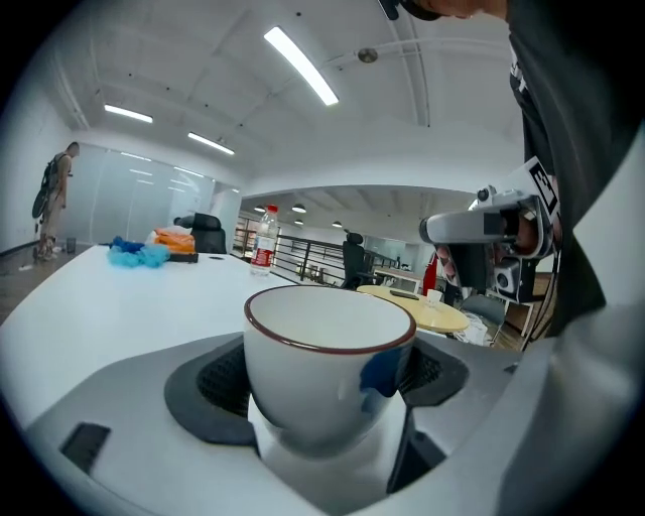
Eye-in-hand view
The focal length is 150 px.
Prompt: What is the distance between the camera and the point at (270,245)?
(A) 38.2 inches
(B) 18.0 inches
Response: (B)

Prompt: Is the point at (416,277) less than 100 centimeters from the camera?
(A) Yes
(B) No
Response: (B)

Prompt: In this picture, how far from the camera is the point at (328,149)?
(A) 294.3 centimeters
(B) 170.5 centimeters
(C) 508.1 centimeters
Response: (A)

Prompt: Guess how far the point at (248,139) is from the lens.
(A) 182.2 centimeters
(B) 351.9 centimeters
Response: (B)

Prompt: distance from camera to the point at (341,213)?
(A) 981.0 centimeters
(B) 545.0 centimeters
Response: (B)

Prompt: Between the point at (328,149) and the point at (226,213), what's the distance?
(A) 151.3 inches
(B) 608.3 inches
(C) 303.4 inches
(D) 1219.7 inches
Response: (A)

